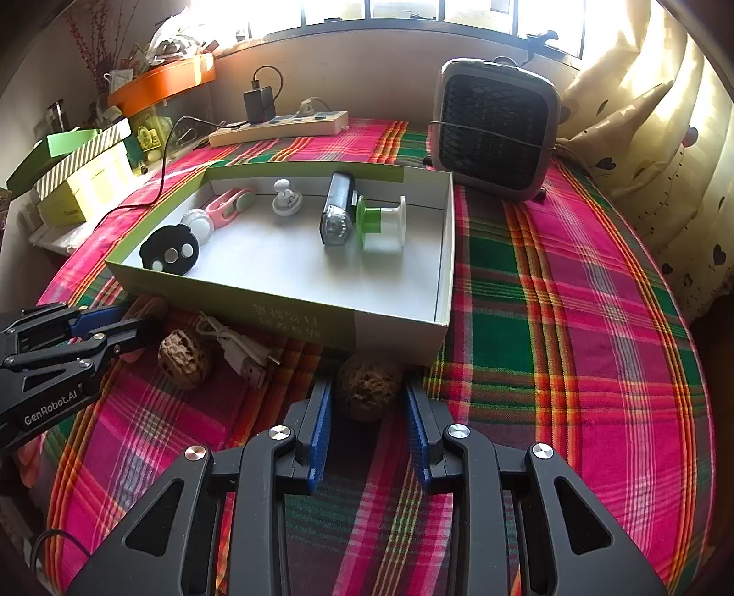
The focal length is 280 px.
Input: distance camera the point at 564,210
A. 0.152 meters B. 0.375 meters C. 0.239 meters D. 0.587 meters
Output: C
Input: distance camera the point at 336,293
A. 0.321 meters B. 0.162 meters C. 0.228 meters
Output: B
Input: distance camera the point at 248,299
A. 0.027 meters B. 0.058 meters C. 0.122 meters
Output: C
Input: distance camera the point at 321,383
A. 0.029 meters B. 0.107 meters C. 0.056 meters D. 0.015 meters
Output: B
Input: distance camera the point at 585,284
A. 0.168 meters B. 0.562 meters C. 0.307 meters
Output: A
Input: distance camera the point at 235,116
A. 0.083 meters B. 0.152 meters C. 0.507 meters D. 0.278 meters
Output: C
